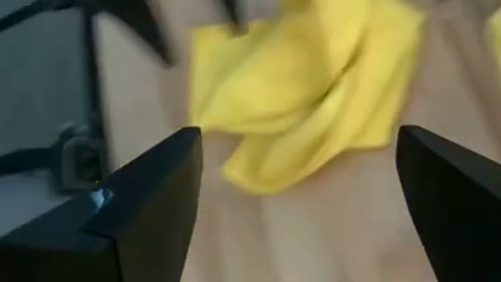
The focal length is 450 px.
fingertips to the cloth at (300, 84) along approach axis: 226 mm
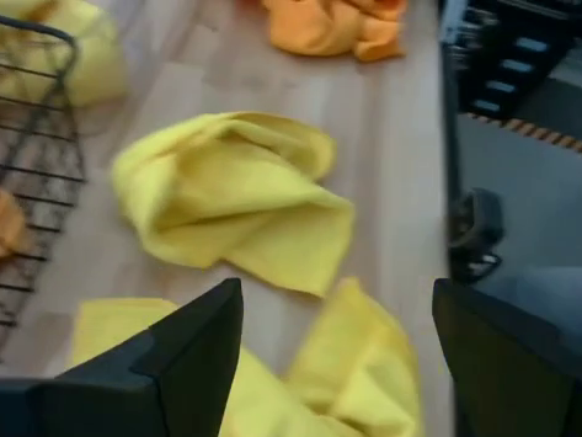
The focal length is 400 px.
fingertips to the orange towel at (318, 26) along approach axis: 410 mm
